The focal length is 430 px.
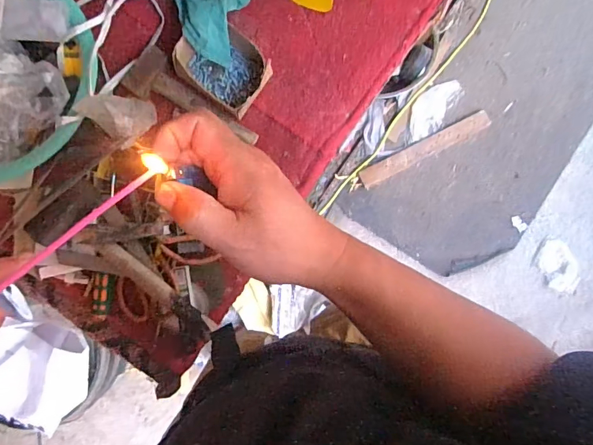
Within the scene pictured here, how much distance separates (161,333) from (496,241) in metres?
1.277

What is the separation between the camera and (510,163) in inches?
61.80

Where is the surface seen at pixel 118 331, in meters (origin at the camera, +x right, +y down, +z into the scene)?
(-0.275, 0.168, 0.671)

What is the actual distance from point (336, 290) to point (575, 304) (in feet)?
5.104

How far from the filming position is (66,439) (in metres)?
1.510

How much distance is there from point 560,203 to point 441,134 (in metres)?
0.505

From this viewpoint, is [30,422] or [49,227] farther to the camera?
[30,422]

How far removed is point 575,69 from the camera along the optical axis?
1.590m

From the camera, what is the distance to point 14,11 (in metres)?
0.585

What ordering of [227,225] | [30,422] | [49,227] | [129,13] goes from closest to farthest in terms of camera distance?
[227,225], [49,227], [129,13], [30,422]

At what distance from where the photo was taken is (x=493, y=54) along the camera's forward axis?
1.608 metres

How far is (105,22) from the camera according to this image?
61.8 cm

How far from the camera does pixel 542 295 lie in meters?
1.532

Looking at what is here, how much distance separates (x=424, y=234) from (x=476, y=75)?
627 millimetres

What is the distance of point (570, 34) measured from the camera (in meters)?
1.629

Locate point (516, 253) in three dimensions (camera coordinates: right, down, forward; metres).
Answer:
(0.789, 0.111, 1.547)

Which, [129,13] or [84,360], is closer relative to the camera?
[129,13]

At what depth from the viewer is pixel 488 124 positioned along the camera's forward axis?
5.156 ft

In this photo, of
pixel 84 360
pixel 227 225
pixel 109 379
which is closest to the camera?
pixel 227 225

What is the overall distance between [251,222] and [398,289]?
4.93 inches

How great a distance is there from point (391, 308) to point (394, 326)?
19 mm

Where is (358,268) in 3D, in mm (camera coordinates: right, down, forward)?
(46, 34, 322)

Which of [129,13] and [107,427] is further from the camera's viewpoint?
[107,427]
